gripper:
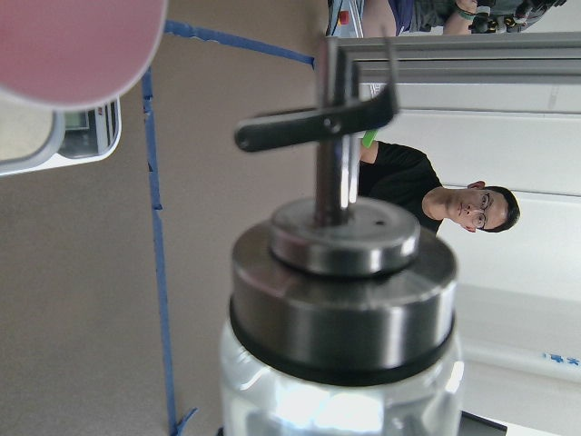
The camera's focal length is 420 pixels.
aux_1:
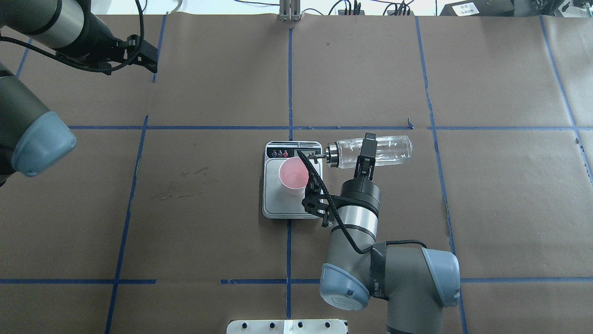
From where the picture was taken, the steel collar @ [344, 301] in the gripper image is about one hundred sixty-five millimetres away.
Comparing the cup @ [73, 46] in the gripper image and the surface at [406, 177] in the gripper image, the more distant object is the surface at [406, 177] in the gripper image.
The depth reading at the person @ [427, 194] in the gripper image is one thousand seven hundred seven millimetres.
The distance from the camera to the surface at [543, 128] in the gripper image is two thousand two hundred seven millimetres.
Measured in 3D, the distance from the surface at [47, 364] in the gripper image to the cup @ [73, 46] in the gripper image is two hundred one millimetres.
